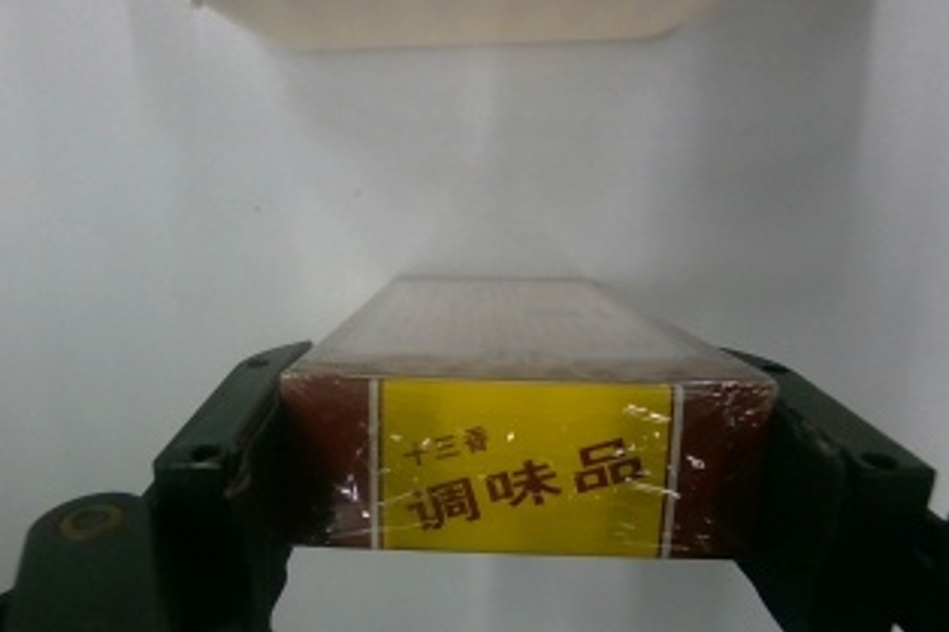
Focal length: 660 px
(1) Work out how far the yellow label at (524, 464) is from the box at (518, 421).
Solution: 0.2 in
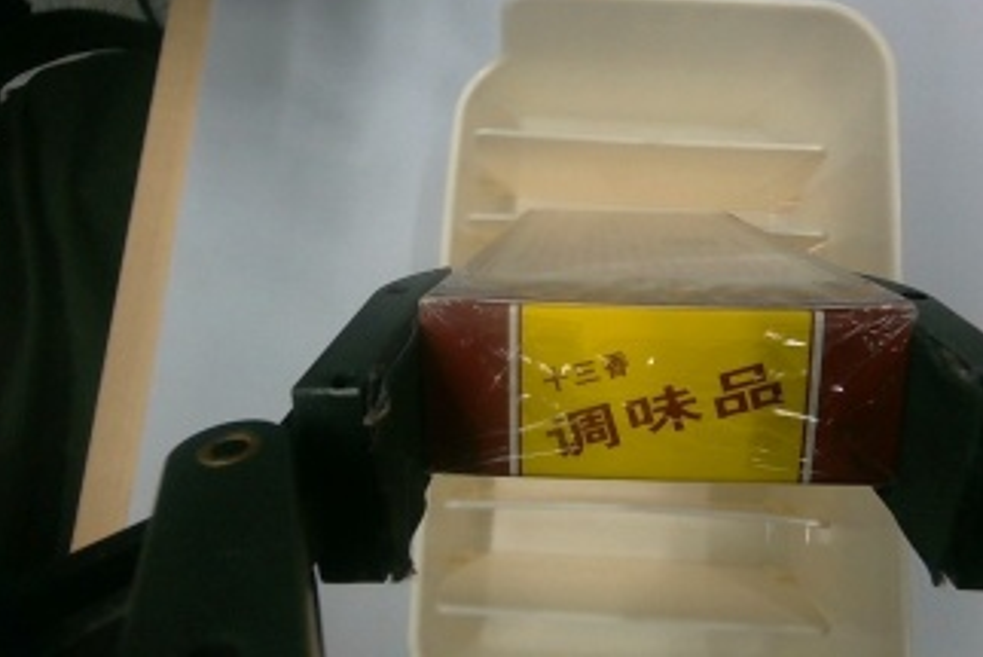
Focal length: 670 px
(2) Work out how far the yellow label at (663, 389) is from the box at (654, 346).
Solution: 0.2 in
